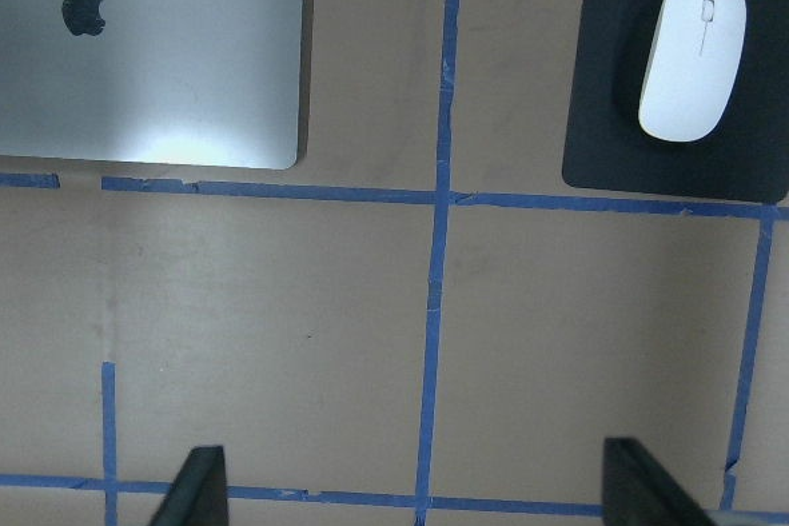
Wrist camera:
how much the gripper must go left-right, up-down and front-back for touching the silver-grey notebook @ <122, 47>? I need it in millimeters.

Left by 183 millimetres / up by 156 millimetres / forward by 294 millimetres.

how much the gripper must go left-right, up-down and front-back for touching the white mouse @ <692, 55>? I need it in millimeters.

Right by 205 millimetres / up by 147 millimetres / forward by 270 millimetres.

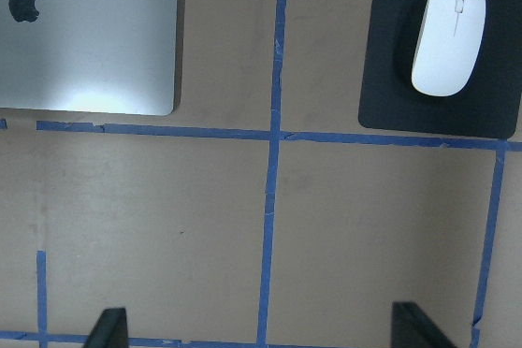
how much the gripper must go left-right, up-down and front-back for touching the mouse @ <449, 36>? I need it in millimeters.

Right by 202 millimetres / up by 144 millimetres / forward by 273 millimetres.

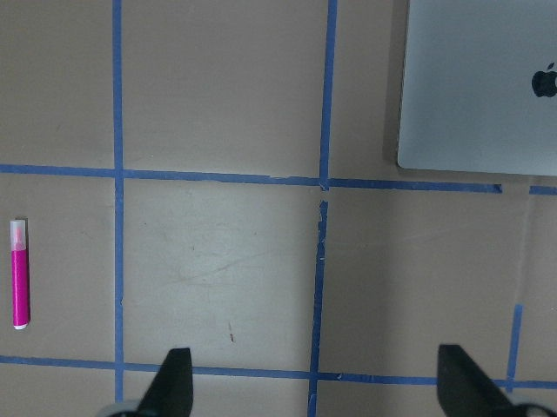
how much the gripper must go left-right, up-down and front-back for touching the silver-grey notebook @ <479, 88>? I need it in millimeters.

Right by 205 millimetres / up by 159 millimetres / forward by 308 millimetres.

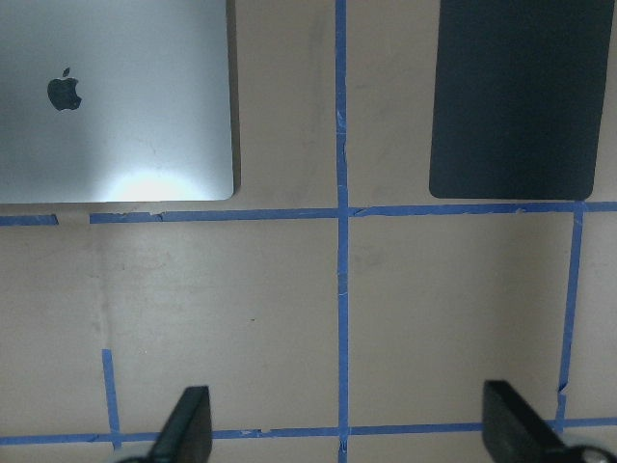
how much the gripper must go left-right, up-down and front-back for touching the notebook @ <117, 96>? I need it in millimeters.

Left by 192 millimetres / up by 153 millimetres / forward by 272 millimetres.

